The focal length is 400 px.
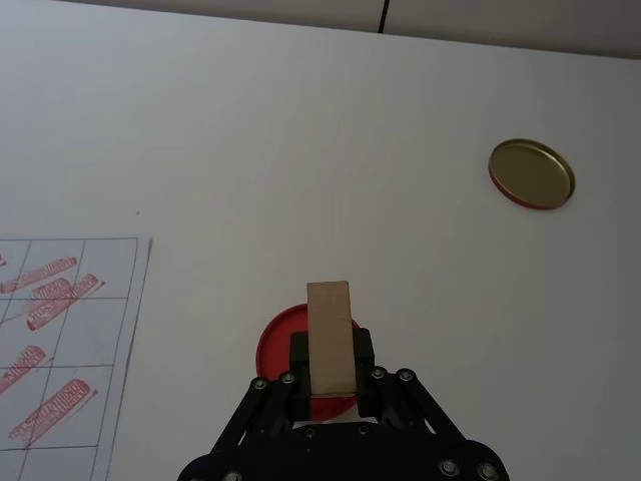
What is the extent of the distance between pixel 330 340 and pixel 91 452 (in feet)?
0.478

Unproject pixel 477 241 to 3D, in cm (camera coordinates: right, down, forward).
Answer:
(11.2, 0.0, 28.0)

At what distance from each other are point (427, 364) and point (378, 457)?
5.30 inches

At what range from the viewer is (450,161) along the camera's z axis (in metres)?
0.313

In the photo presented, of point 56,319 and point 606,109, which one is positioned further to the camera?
point 606,109

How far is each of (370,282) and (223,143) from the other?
15.3cm

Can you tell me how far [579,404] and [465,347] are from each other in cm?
7.3

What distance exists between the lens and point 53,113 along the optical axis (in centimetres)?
30.2

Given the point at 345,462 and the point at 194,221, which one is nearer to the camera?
the point at 345,462

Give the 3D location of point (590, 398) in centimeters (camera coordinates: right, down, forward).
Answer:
(16.3, 9.5, 23.5)

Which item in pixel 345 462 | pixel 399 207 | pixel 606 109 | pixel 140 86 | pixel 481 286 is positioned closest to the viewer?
pixel 345 462

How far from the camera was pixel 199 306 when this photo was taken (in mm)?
242

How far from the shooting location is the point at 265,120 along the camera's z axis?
0.316 m

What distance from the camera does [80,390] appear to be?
21.4 centimetres

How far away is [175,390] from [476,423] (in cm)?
17.0

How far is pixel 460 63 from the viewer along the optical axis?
36.7cm

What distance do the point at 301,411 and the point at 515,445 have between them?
147 millimetres

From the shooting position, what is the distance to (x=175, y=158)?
292mm

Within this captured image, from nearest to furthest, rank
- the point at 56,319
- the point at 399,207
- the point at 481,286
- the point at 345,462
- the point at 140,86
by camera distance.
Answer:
1. the point at 345,462
2. the point at 56,319
3. the point at 481,286
4. the point at 399,207
5. the point at 140,86

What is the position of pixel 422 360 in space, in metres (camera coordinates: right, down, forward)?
(0.062, 0.072, 0.237)

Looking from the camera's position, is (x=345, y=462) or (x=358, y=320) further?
(x=358, y=320)

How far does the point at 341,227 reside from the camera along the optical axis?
0.905ft

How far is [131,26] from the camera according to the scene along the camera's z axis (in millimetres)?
349
